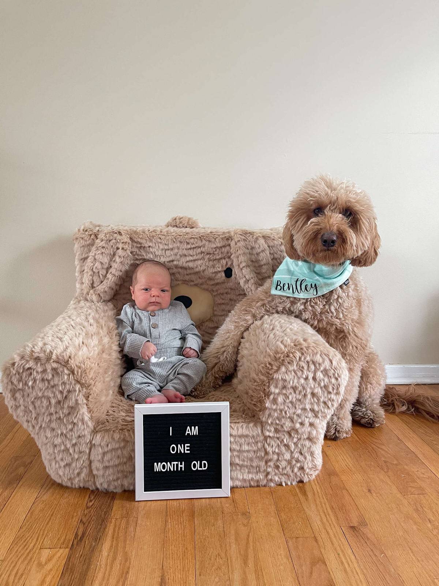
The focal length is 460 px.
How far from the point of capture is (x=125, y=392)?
5.53 ft

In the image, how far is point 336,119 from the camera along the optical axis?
2.10 meters

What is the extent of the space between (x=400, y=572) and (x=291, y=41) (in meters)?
2.02

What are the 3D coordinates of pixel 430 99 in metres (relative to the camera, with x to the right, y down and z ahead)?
(0.97, -0.89, 2.11)

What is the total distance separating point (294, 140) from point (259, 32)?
18.9 inches

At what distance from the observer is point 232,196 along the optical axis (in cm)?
213

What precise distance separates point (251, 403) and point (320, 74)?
1.50m

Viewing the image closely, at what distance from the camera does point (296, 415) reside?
1426mm

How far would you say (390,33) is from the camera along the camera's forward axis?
2043 millimetres

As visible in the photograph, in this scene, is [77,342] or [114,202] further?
[114,202]

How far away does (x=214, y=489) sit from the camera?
1408mm

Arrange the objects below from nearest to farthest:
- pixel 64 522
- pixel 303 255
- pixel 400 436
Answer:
pixel 64 522 < pixel 303 255 < pixel 400 436

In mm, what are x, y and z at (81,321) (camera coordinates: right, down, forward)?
(-495, 103, 1646)

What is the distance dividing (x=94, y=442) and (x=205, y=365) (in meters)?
0.52

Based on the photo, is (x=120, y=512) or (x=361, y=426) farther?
(x=361, y=426)

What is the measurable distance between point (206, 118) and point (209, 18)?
0.41m

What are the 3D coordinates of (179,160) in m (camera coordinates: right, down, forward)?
(-0.18, -0.61, 2.10)

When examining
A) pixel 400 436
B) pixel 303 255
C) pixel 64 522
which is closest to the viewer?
pixel 64 522

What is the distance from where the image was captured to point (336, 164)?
2.14 metres

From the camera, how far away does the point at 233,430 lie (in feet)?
4.69

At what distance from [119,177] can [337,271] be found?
3.57 feet

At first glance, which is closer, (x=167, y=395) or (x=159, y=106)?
(x=167, y=395)

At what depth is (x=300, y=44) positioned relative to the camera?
2.03 m
